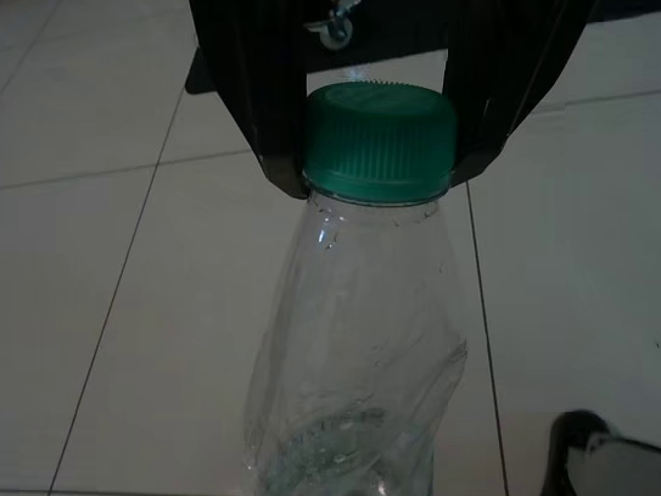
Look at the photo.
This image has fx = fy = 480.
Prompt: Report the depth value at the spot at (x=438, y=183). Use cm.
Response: 8.1 cm

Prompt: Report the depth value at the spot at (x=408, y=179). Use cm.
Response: 7.8 cm

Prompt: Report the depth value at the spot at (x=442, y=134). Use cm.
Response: 7.8 cm

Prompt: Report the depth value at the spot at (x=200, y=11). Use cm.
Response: 6.4 cm

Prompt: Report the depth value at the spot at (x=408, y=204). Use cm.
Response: 8.2 cm

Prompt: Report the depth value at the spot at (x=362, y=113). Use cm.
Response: 7.7 cm

